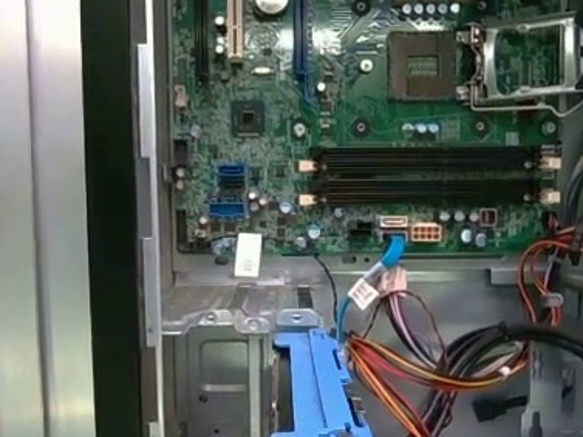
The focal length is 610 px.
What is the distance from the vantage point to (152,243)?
24.2cm

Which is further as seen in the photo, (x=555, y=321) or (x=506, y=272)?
(x=506, y=272)

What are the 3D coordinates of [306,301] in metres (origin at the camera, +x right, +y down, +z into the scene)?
(0.008, 0.045, 0.329)

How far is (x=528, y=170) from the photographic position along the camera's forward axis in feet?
1.261

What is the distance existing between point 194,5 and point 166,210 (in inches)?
5.07

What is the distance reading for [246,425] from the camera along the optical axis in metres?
0.408

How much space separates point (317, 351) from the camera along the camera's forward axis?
0.204 metres

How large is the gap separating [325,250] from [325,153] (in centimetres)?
6.2

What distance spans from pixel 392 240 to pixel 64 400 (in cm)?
25.3

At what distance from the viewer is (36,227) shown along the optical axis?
411mm

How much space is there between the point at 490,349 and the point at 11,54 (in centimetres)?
35.9

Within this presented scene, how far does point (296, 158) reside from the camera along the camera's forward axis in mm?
389

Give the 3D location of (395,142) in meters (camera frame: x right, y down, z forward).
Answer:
(0.065, -0.047, 0.389)

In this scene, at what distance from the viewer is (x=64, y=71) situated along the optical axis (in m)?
0.407

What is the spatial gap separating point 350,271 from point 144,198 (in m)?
0.192

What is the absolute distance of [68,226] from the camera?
1.350 feet

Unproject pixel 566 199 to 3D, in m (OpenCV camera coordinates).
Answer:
(0.171, -0.011, 0.384)

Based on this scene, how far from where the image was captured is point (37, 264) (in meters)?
0.412

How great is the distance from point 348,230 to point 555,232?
0.414 feet

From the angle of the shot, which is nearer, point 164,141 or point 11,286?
point 164,141
